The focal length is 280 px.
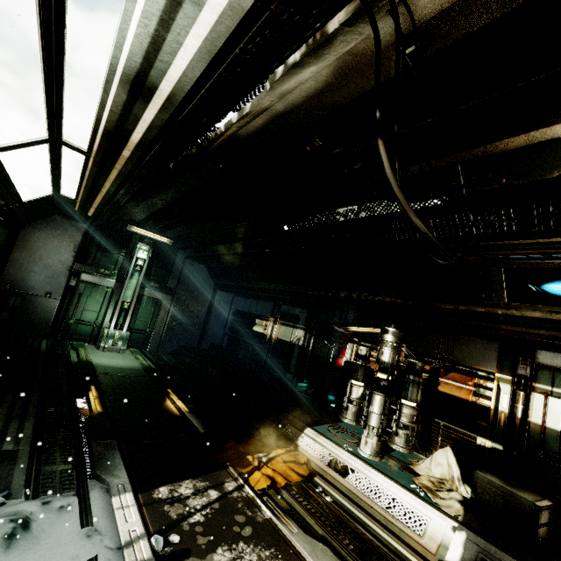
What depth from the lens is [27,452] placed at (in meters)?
3.65

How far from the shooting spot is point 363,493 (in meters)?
4.43

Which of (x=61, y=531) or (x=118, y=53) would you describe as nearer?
(x=118, y=53)

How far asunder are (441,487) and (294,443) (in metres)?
2.58

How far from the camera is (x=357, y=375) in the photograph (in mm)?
5703

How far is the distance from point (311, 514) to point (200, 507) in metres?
1.49

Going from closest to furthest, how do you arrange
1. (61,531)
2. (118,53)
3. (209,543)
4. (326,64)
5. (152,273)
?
1. (118,53)
2. (326,64)
3. (61,531)
4. (209,543)
5. (152,273)

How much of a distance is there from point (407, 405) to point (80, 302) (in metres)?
10.6

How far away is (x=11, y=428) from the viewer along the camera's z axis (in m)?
4.09

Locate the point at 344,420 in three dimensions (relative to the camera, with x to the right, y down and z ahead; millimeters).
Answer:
(1287, 2792, 5602)

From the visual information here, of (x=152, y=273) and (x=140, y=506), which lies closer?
(x=140, y=506)

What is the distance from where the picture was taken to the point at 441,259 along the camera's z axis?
15.0 ft

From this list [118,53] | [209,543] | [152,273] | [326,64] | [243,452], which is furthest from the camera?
[152,273]

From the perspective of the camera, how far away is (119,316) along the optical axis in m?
10.3

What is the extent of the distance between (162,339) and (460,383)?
34.1 ft

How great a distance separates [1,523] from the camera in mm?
2432

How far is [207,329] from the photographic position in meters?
12.8

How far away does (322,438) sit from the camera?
5.57m

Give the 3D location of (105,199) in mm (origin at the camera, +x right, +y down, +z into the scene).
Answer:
(-3775, -1750, 6055)

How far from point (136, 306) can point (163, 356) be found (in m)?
2.24

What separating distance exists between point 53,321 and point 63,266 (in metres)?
1.85

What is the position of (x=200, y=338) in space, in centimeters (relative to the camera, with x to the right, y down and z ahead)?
(-361, 262, 1262)
